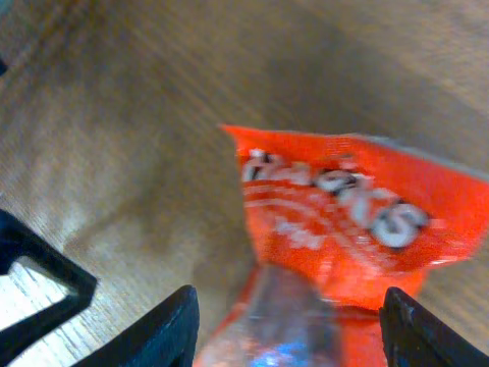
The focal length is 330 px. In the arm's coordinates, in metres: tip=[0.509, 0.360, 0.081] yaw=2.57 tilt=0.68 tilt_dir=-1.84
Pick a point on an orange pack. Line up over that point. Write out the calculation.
Orange pack: pixel (400, 227)
Spot straight below the gripper: (315, 288)
Gap right in the picture ≈ 0.036 m
Gap up in the picture ≈ 0.025 m
Picture right, in the arm's axes = (cos(yaw), sin(yaw)) = (cos(2.57), sin(2.57)) = (-0.841, 0.541)
Picture up, in the arm's axes = (-sin(yaw), cos(yaw)) = (-0.541, -0.841)
Move = gap right × picture right + gap up × picture up = 0.036 × (-0.841, 0.541) + 0.025 × (-0.541, -0.841) = (-0.044, -0.002) m
Target = tip + move = (0.509, 0.360) + (-0.044, -0.002) = (0.465, 0.358) m
Length of the move = √((-0.044)² + (-0.002)²) = 0.044 m
Lined up before moving (within 0.02 m)? 0.044 ≥ 0.02, so no
